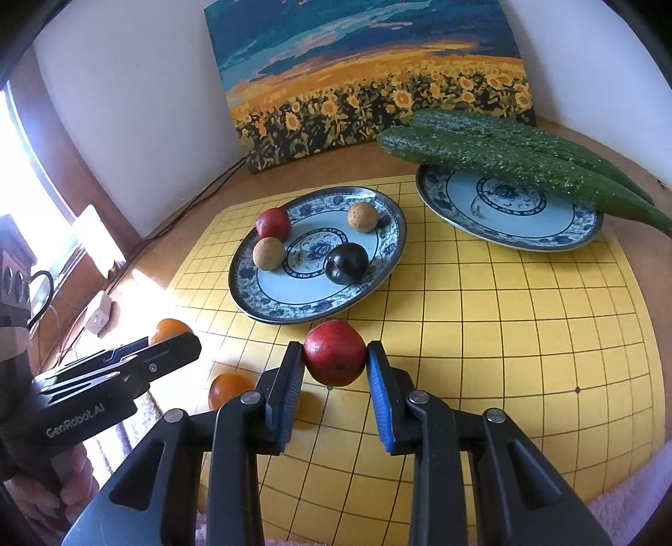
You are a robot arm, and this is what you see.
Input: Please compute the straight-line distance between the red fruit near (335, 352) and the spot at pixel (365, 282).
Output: 6.7 cm.
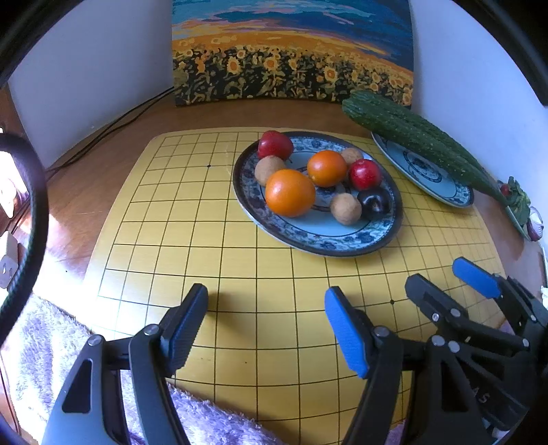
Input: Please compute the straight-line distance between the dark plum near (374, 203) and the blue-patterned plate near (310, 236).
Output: 5.5 cm.
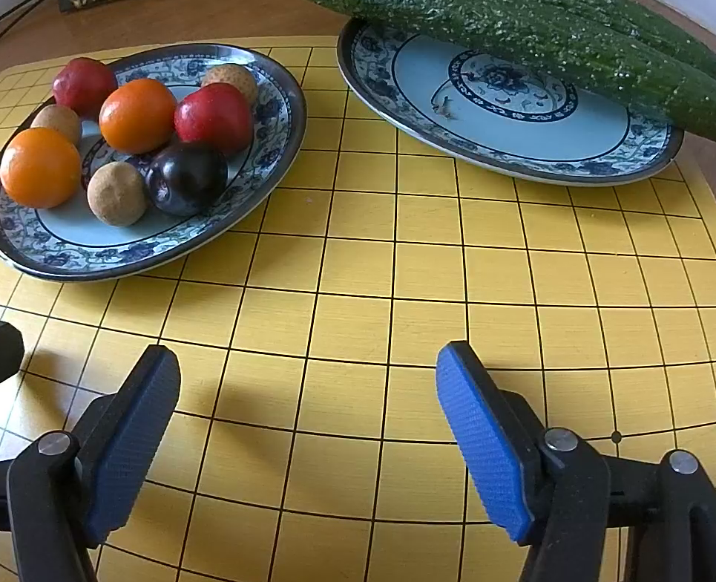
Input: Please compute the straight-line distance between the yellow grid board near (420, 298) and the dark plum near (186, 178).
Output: 8.4 cm.
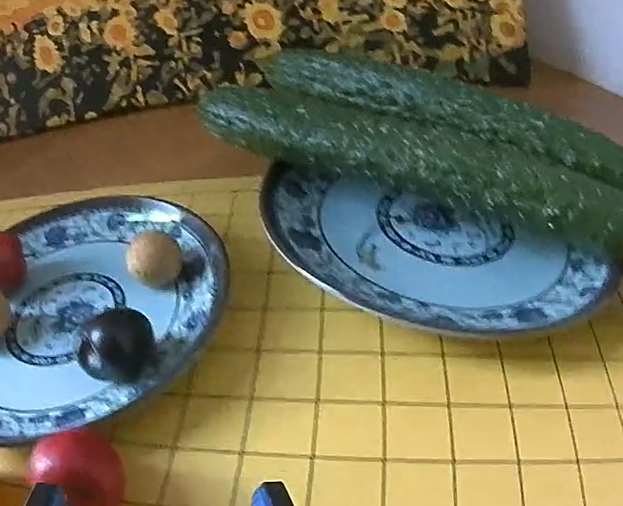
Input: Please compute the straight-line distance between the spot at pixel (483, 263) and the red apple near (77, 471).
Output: 18.3 cm.
